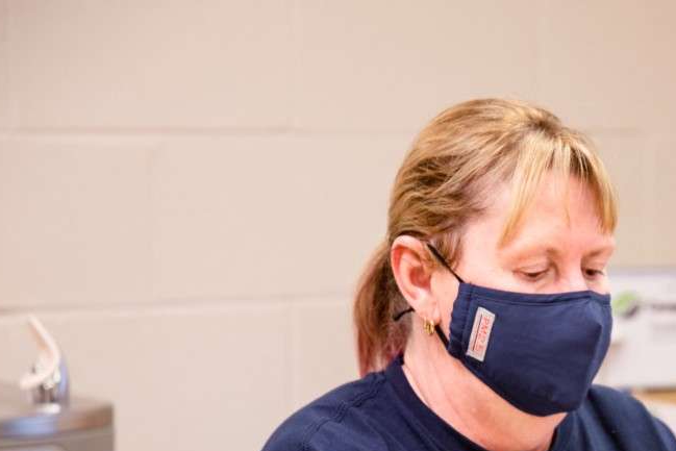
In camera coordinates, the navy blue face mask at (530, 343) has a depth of 1.50 m.
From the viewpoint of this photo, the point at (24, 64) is 1.92 m away.
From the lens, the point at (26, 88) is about 1.92 m away.
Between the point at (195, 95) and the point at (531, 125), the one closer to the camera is the point at (531, 125).
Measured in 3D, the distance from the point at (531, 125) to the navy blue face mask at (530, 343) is 0.15 m.
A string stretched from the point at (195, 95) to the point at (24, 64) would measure 0.16 m.
